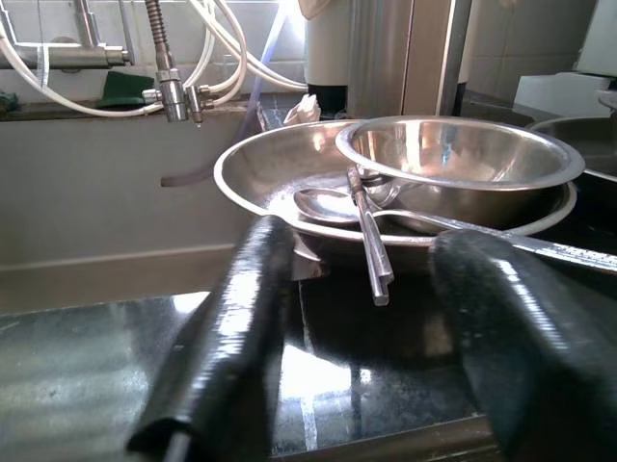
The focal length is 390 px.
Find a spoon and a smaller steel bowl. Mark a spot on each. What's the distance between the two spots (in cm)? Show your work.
Spoon: at (311, 202), depth ≈ 22.2 cm
Smaller steel bowl: at (469, 170), depth ≈ 23.7 cm
Difference in the image plane ≈ 9.9 cm
Depth difference = 23.7 - 22.2 = 1.5 cm
Straight-line distance = √(difference in the image plane² + depth difference²) = √(9.9² + 1.5²) = 10.0 cm
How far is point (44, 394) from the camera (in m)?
0.120
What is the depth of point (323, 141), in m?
0.284
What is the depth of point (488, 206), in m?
0.172
